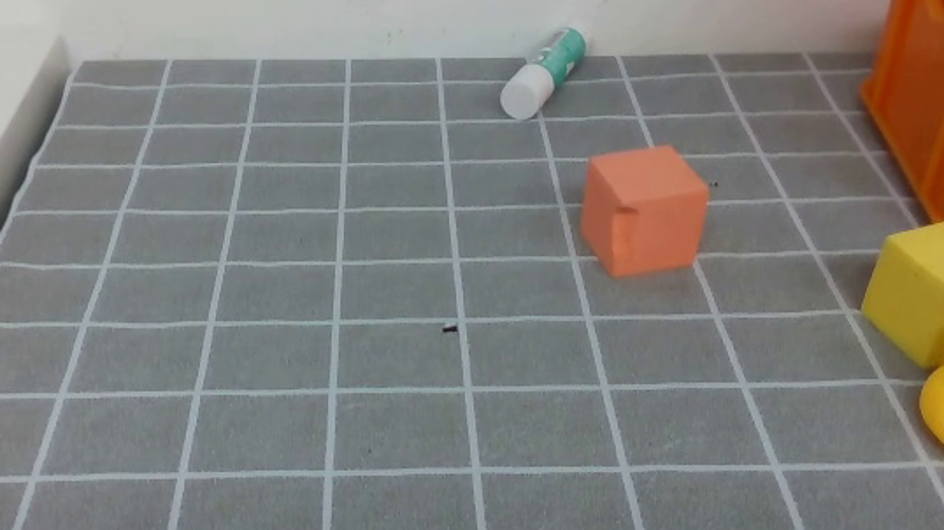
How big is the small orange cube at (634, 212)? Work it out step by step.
True size ≈ 5.1 cm
Edge pixels: (583, 218), (707, 204)
Apparent size = √((707 − 583)² + (218 − 204)²) = 125 px
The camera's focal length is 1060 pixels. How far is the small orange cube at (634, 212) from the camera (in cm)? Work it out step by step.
Distance from the camera = focal length × true size / apparent size = 1060 × 5.1 / 125 = 43.2 cm
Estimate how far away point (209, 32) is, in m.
0.581
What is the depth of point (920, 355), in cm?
38.8
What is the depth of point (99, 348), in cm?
40.6
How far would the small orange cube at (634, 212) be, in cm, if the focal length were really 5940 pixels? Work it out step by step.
Distance from the camera = focal length × true size / apparent size = 5940 × 5.1 / 125 = 242.4 cm
